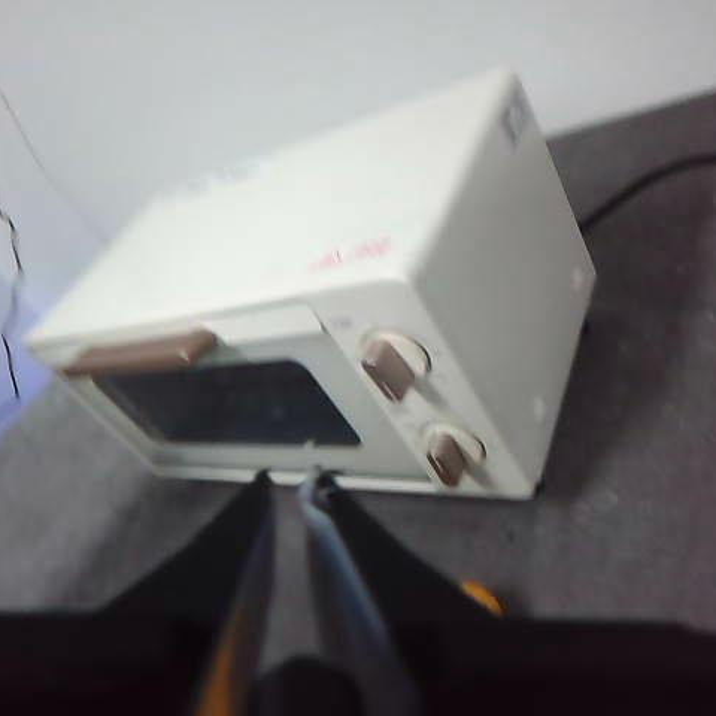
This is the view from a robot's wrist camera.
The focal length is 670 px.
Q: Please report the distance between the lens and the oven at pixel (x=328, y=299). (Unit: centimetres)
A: 33.9
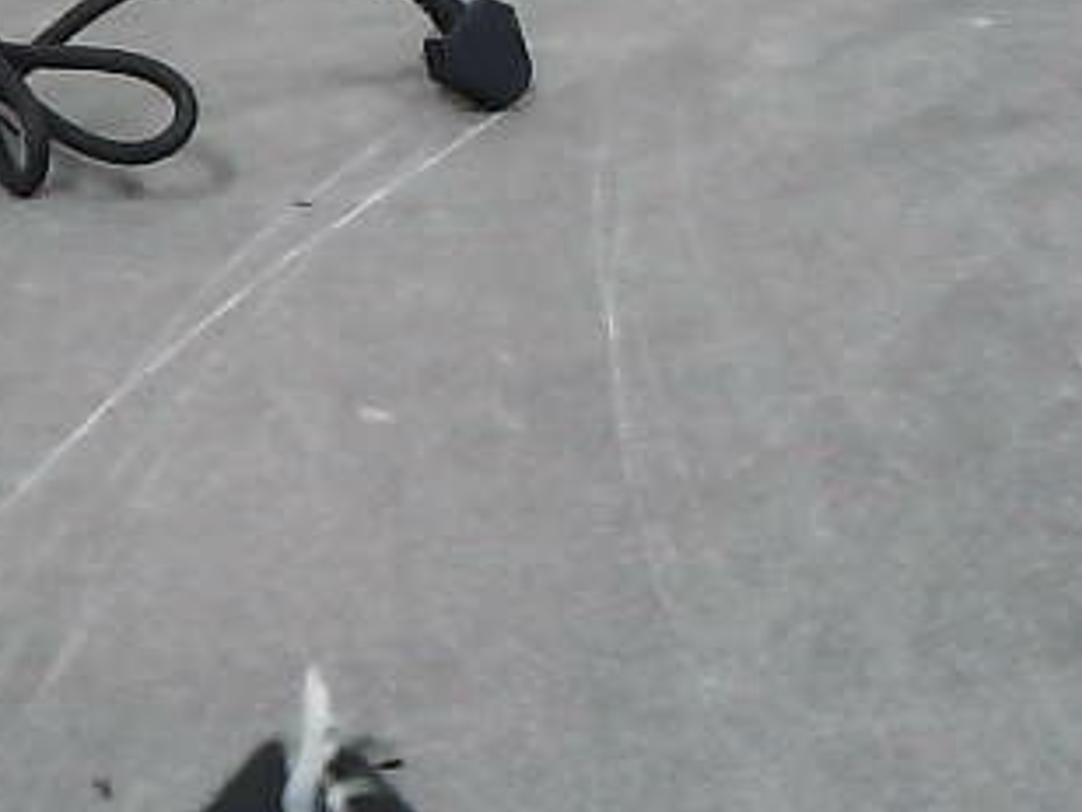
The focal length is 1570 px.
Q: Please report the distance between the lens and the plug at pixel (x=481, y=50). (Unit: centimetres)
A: 53.6
